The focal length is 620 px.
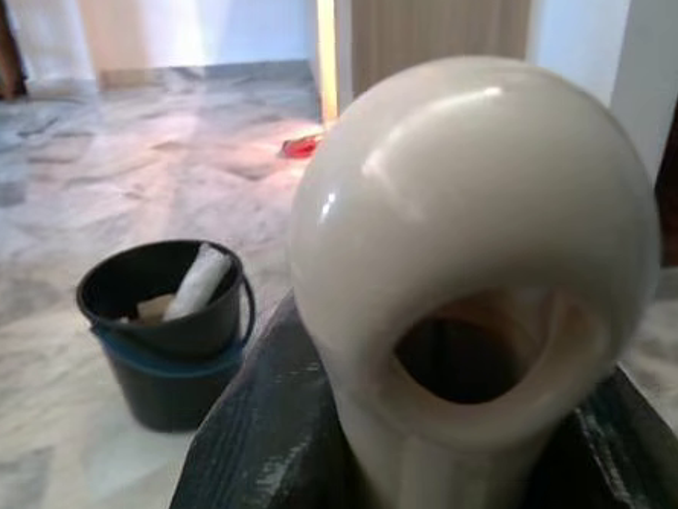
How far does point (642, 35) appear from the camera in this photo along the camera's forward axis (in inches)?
40.62

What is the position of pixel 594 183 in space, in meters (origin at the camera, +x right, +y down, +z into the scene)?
(0.027, -0.007, 0.063)

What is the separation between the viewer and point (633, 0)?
39.58 inches

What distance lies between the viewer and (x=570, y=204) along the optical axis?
0.063 metres

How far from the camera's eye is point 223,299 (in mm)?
975

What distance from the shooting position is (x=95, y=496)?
973 mm

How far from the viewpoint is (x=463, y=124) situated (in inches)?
2.57

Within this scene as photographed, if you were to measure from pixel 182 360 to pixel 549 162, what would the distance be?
951mm

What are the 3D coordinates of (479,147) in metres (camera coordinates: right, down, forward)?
(0.014, -0.011, 0.064)

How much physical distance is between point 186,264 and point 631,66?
0.864m

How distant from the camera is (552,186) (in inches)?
2.46

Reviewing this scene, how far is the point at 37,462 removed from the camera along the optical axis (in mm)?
1038

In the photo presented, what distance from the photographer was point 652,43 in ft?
3.409

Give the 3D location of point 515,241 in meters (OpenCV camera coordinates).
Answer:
(0.018, -0.001, 0.063)
